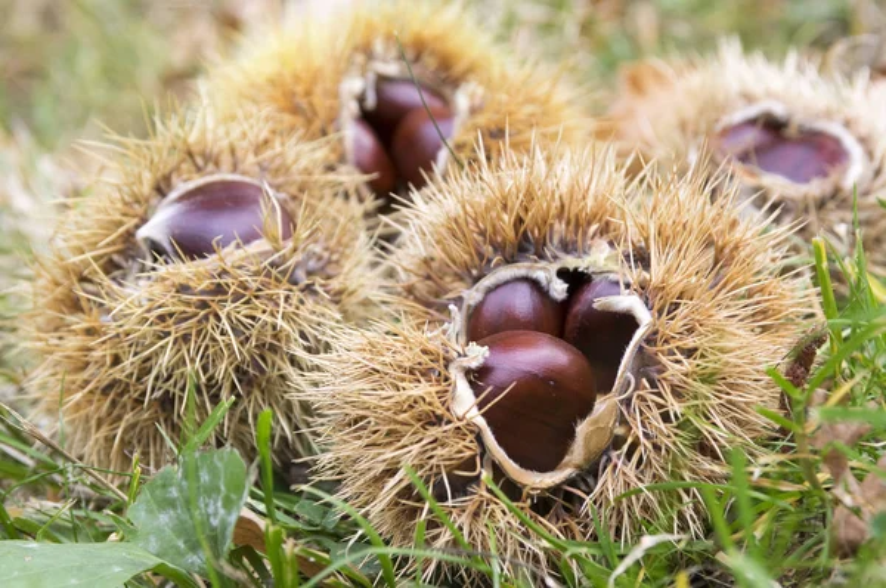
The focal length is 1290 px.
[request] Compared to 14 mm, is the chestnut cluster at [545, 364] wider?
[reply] Yes.
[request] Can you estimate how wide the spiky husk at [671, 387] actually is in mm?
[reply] 88 mm.
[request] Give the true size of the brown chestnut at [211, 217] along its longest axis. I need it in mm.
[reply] 29 mm.
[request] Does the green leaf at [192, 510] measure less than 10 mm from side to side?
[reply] No.
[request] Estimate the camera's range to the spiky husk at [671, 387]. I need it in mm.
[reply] 222 mm.
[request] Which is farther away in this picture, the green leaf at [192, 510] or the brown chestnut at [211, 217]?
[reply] The brown chestnut.
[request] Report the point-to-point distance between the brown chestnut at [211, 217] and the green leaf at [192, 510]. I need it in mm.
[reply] 69 mm.
